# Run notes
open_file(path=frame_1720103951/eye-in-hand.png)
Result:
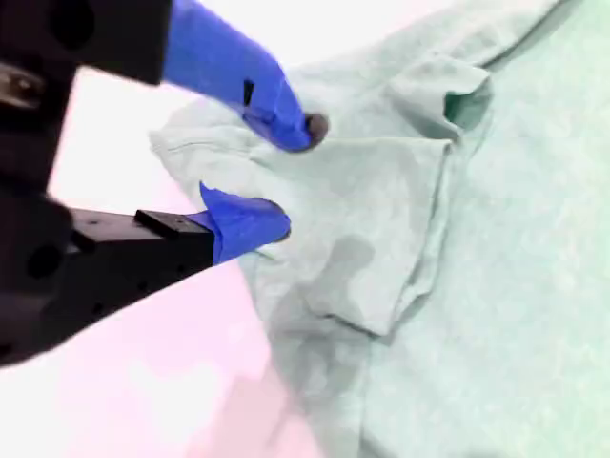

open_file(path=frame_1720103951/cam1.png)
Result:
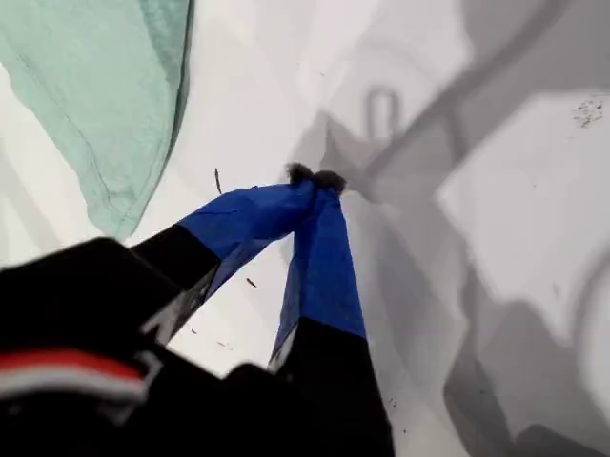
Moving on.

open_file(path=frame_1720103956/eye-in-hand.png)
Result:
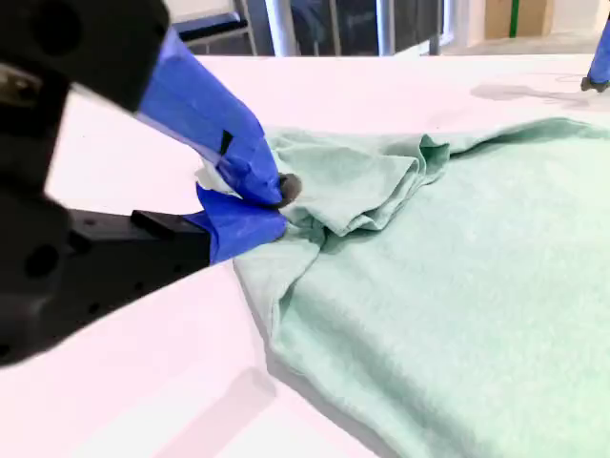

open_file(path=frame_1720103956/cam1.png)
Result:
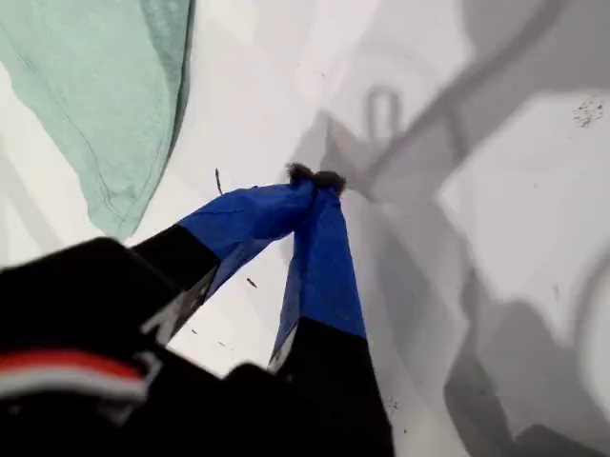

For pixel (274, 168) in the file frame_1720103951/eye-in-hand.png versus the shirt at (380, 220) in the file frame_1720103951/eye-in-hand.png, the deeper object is pixel (274, 168) in the file frame_1720103951/eye-in-hand.png.
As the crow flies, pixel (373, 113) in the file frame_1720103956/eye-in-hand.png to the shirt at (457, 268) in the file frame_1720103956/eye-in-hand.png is nine inches.
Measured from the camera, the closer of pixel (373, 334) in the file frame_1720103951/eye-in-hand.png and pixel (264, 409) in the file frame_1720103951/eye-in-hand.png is pixel (373, 334) in the file frame_1720103951/eye-in-hand.png.
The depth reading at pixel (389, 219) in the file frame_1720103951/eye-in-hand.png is six inches.
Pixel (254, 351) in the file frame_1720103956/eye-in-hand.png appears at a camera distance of five inches.
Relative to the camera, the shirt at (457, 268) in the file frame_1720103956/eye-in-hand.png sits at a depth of six inches.
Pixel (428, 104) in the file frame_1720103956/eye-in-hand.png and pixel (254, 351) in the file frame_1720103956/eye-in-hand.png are twelve inches apart.
